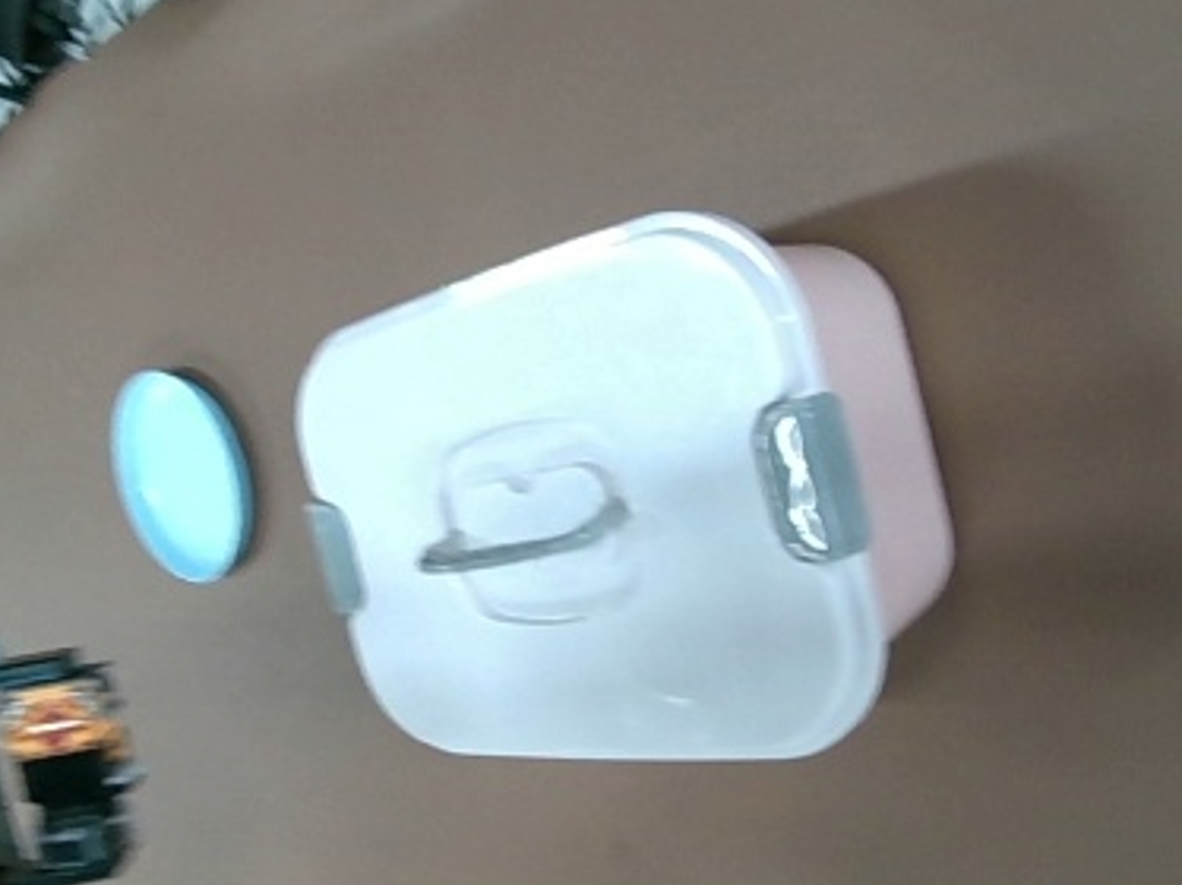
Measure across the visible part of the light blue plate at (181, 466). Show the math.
Real size ≈ 18.6 cm
Edges: (156, 369), (208, 581)
Size in pixels = √((208 - 156)² + (581 - 369)²) = 218 px
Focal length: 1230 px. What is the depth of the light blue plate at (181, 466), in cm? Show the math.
Distance = focal length × real size / size in pixels = 1230 × 18.6 / 218 = 104.9 cm
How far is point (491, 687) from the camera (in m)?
0.636
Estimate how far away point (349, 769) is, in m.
1.012
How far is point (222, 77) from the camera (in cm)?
90.8
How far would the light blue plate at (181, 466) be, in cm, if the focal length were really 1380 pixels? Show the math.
Distance = focal length × real size / size in pixels = 1380 × 18.6 / 218 = 117.7 cm
